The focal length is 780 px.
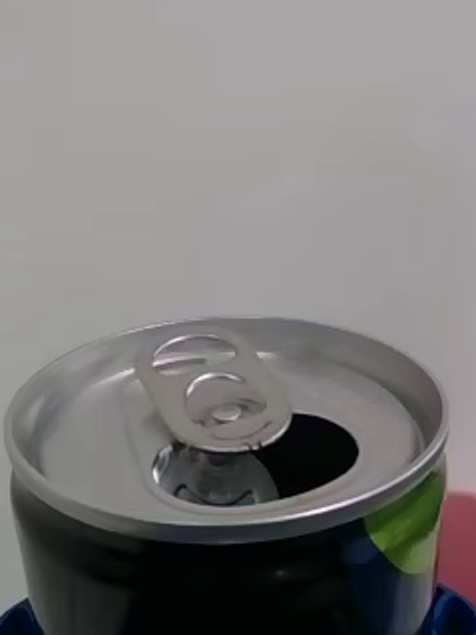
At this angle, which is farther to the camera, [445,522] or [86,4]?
[445,522]

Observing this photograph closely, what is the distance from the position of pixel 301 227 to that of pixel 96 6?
13.5 centimetres

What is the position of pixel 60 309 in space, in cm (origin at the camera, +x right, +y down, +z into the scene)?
(-6.8, -0.3, 30.2)

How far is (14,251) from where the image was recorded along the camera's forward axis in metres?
0.284

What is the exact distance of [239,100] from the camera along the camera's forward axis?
32.3 cm

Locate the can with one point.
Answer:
[238, 600]

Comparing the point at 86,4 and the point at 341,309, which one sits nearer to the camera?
the point at 86,4

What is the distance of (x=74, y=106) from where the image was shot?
281mm

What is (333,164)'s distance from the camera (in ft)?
1.191

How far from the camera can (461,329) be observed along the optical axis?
464 millimetres

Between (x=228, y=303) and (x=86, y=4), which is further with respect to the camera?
(x=228, y=303)

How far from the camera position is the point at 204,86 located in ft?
1.019

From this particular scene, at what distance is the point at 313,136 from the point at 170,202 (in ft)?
0.255

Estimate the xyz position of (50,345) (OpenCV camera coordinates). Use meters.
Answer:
(-0.073, 0.011, 0.304)

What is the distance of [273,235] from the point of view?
13.98 inches

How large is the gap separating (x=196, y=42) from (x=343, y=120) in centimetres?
8.6

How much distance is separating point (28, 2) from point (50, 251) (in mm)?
85

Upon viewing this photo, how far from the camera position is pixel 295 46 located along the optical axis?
13.04 inches
